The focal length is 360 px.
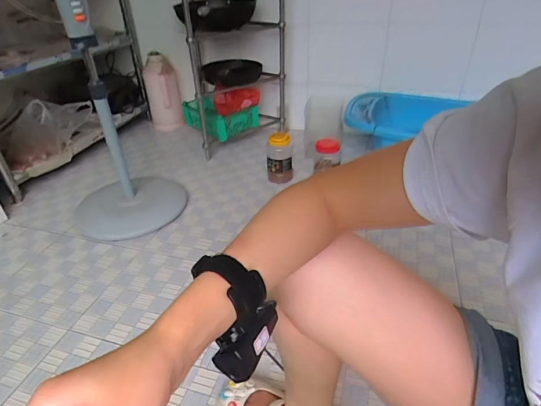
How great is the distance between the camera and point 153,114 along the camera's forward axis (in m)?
2.06

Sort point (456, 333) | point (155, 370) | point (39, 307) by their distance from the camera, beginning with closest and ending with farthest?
point (155, 370) → point (456, 333) → point (39, 307)

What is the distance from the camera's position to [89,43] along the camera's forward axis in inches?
40.52

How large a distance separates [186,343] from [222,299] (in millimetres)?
42

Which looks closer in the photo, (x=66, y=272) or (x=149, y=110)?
(x=66, y=272)

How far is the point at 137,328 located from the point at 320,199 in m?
0.72

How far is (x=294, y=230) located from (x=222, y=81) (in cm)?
143.7

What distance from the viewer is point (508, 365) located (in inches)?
15.42

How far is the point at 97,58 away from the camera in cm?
193.1

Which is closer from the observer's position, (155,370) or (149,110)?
(155,370)

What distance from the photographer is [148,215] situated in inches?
48.18

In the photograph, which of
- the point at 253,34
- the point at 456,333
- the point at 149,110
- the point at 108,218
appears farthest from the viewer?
the point at 149,110

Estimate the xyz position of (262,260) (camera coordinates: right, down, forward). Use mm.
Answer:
(-7, 49, 311)

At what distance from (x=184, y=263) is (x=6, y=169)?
2.800 ft

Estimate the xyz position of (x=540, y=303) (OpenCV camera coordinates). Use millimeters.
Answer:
(158, 59, 210)

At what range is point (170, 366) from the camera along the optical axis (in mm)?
226

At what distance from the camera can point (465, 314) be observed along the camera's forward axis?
16.05 inches

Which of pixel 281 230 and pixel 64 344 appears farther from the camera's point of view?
pixel 64 344

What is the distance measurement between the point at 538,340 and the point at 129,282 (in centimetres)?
96.7

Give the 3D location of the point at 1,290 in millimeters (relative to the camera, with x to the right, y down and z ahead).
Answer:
(-736, 240, 982)

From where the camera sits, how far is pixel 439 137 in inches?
10.07

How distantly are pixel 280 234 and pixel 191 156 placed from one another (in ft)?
4.69

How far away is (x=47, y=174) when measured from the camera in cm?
157.8
